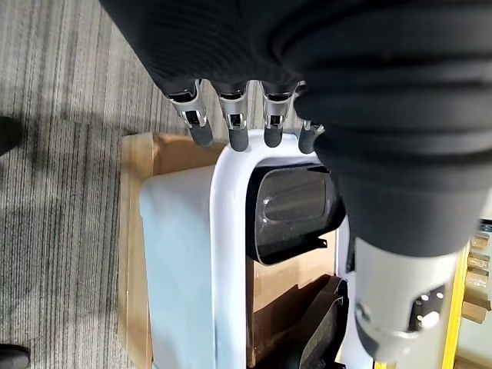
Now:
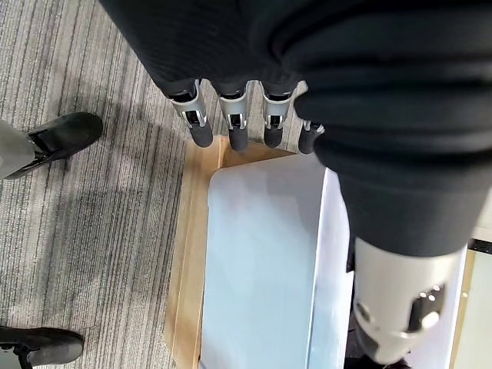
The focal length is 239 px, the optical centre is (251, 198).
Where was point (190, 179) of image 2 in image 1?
[127, 178]
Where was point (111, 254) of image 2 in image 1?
[47, 262]
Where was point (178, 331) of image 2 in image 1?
[130, 327]
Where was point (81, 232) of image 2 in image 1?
[11, 243]
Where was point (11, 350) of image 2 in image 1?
out of view
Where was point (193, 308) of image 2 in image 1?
[141, 304]
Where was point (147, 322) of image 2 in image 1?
[98, 326]
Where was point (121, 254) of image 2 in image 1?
[59, 261]
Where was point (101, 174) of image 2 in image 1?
[25, 180]
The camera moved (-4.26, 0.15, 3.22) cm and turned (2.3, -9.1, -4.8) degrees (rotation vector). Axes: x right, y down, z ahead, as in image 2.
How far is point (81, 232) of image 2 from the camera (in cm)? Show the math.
Same point in image 1: (11, 243)
Lens distortion: small
Without the rotation = (11, 243) rotated by (-2.3, 9.1, 4.8) degrees = (73, 230)
Parallax in x = 73 - 81 = -8 px, too small to triangulate
Estimated depth ~ 47.5 cm
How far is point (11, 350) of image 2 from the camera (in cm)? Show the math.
Same point in image 1: out of view, so can't triangulate
Estimated depth ~ 39.7 cm
